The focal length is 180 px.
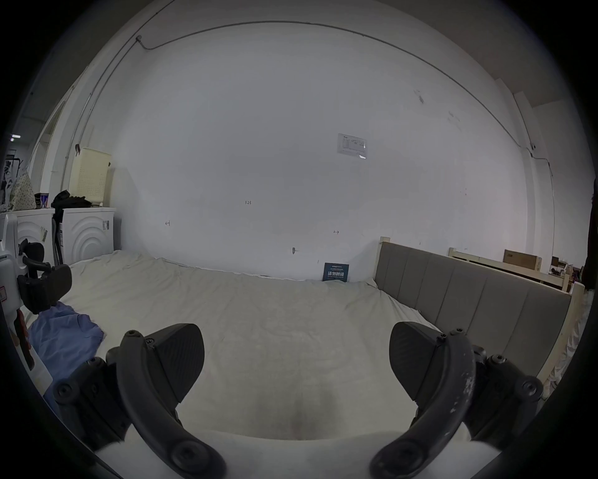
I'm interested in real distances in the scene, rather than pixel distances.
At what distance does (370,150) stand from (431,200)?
26.51 inches

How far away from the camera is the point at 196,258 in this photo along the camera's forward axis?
112.3 centimetres

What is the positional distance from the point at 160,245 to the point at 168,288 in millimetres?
683

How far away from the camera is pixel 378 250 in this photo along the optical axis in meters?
1.140

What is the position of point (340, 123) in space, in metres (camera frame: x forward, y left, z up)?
(1.093, -0.305, 0.858)

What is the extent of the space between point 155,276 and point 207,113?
1.199 m

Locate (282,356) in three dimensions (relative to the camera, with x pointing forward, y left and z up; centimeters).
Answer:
(41.0, 4.4, -31.4)

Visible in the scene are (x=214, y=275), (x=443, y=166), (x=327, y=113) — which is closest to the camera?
(x=214, y=275)

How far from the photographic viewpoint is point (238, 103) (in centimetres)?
102.0

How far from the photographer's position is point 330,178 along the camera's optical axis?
113.6cm

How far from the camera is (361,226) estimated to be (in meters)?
1.182

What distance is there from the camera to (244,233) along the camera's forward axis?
1134mm

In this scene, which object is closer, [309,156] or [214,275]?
[214,275]

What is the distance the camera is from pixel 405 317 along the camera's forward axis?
0.598m

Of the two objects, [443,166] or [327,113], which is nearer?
[327,113]

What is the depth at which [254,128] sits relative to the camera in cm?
105.9

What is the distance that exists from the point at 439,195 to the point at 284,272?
1.450 m

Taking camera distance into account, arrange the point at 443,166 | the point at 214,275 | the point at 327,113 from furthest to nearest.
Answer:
1. the point at 443,166
2. the point at 327,113
3. the point at 214,275

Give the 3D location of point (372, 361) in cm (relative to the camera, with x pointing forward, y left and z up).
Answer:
(39.3, -20.4, -34.2)

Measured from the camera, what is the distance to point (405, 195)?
117.8cm

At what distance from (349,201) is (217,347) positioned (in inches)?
43.44

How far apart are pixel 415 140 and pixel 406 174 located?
36.3cm
